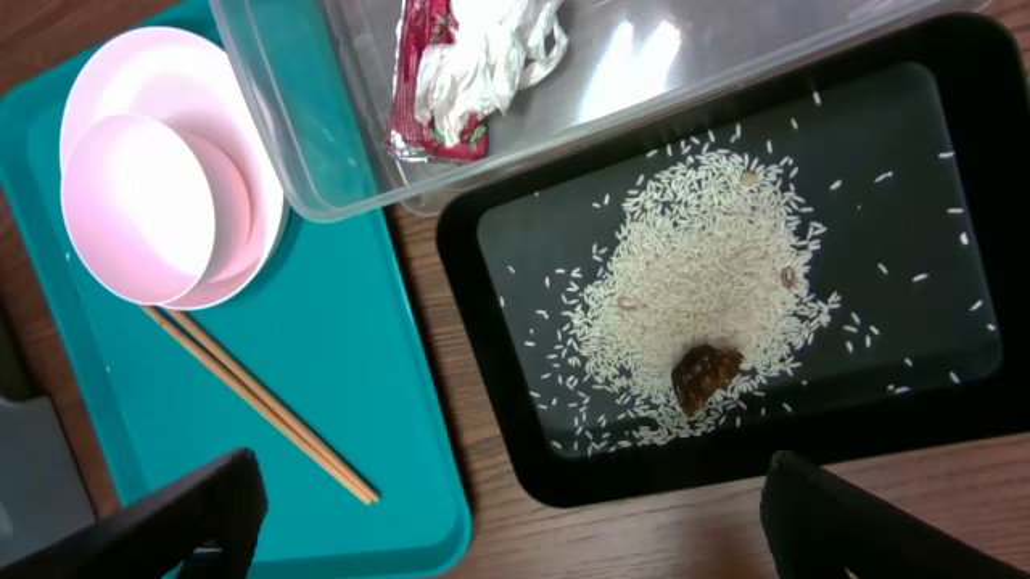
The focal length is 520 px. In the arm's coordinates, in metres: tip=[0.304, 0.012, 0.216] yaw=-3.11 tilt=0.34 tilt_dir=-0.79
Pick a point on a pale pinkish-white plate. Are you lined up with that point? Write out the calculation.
Pale pinkish-white plate: pixel (155, 74)
Spot straight below the gripper: (601, 279)
Offset right in the image ≈ -0.308 m
Offset up in the image ≈ 0.131 m
Image right, in the arm's axes = (cos(yaw), sin(yaw)) = (cos(-3.11), sin(-3.11)) = (-1.000, -0.032)
Image up, in the arm's axes = (-sin(yaw), cos(yaw)) = (0.032, -1.000)
Move = offset right × image right + offset up × image up = -0.308 × (-1.000, -0.032) + 0.131 × (0.032, -1.000) = (0.312, -0.121) m
Goal = tip + move = (0.304, 0.012) + (0.312, -0.121) = (0.616, -0.109) m
Distance to move = √(0.312² + (-0.121)²) = 0.335 m
Lined up (within 0.02 m)? 0.335 ≥ 0.02, so no
